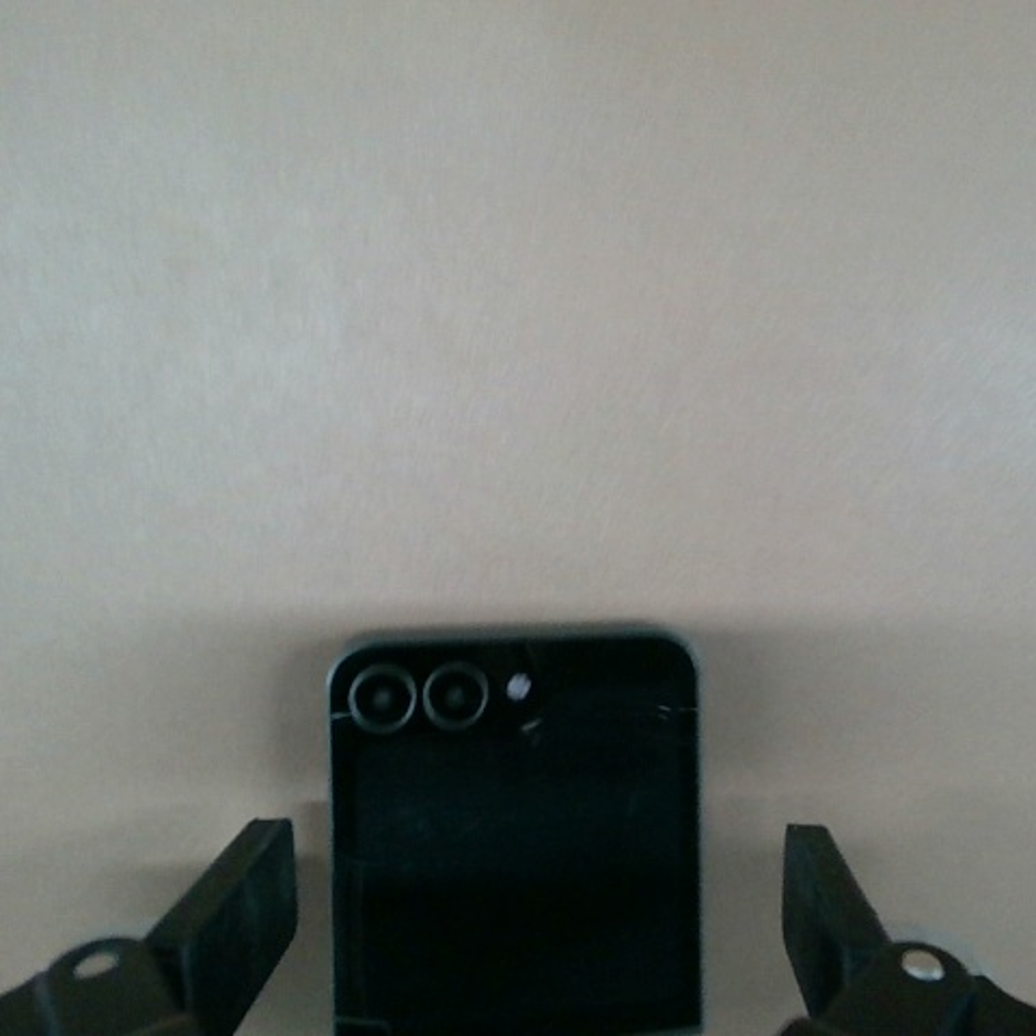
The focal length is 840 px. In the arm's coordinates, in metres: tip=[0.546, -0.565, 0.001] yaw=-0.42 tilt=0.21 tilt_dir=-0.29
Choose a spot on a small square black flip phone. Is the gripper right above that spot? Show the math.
Small square black flip phone: pixel (516, 844)
Going straight down, the gripper lands at: (541, 843)
Error right in the picture ≈ -0.005 m
Error up in the picture ≈ 0.000 m
Picture right, in the arm's axes = (cos(yaw), sin(yaw)) = (cos(-0.42), sin(-0.42)) = (0.913, -0.408)
Picture up, in the arm's axes = (-sin(yaw), cos(yaw)) = (0.408, 0.913)
Move = error right × picture right + error up × picture up = -0.005 × (0.913, -0.408) + 0.000 × (0.408, 0.913) = (-0.005, 0.002) m
Target = tip + move = (0.546, -0.565) + (-0.005, 0.002) = (0.541, -0.563) m
Distance to move = √((-0.005)² + 0.002²) = 0.005 m
Lined up (within 0.02 m)? 0.005 < 0.02, so yes
